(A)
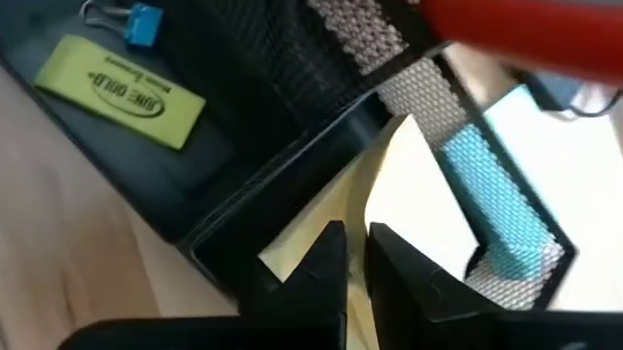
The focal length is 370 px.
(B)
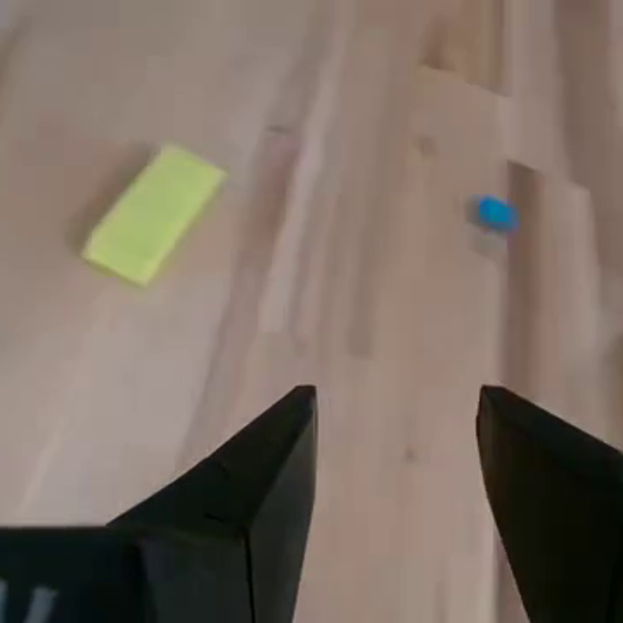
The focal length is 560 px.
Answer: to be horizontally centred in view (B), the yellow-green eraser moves right.
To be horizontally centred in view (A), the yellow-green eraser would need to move right.
